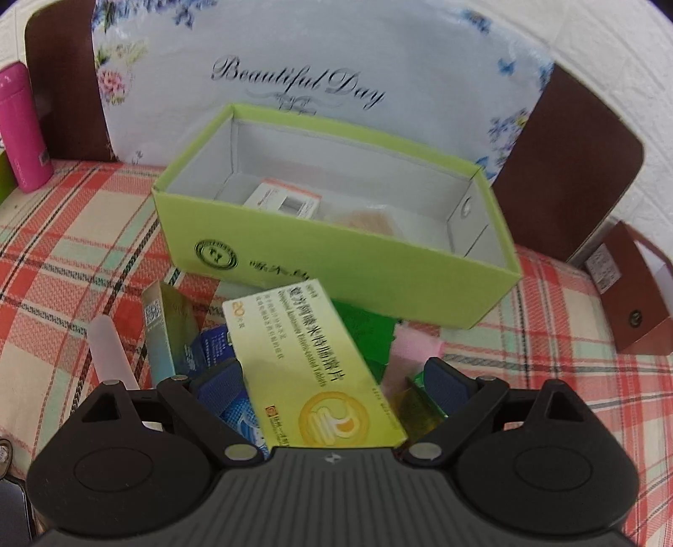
- which one closer to camera, the point at 98,271 or the yellow-green medicine box?
- the yellow-green medicine box
- What is the depth value of the open green storage box located at 336,261?
- 21cm
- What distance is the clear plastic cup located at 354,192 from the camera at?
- can't see any clear plastic cup
